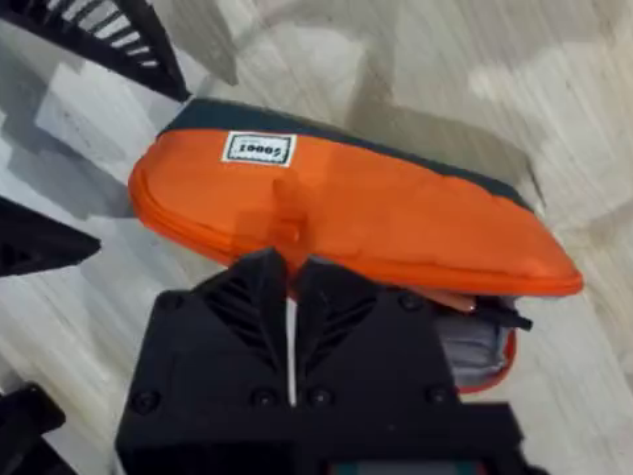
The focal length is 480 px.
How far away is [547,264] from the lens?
0.226 m

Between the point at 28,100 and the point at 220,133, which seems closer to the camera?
the point at 220,133

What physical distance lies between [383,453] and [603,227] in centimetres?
26.1

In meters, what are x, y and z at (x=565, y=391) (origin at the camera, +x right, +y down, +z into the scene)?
(0.172, 0.107, 0.347)

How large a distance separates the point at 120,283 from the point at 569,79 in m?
0.311

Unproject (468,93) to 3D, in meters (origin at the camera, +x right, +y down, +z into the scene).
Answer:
(0.084, -0.080, 0.271)

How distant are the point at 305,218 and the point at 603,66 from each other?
179 mm

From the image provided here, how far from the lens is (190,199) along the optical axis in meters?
0.227

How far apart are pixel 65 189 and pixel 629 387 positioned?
15.96 inches

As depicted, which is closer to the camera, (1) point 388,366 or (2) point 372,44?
(1) point 388,366

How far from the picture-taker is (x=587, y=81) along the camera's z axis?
264 mm

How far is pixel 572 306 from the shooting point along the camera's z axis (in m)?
0.320

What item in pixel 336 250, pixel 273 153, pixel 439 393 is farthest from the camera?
pixel 273 153

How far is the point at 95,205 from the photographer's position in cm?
31.9

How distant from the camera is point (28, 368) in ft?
1.270

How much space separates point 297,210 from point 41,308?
0.831ft

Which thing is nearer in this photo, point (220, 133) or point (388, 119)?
point (220, 133)

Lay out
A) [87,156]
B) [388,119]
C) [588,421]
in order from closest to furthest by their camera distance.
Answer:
[388,119] → [87,156] → [588,421]

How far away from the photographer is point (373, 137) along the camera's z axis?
285 millimetres

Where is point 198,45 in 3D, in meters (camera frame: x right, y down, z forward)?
(-0.068, -0.110, 0.272)

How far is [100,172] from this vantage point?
1.014 feet

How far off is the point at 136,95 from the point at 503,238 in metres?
0.221

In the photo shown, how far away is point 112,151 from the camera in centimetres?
30.2
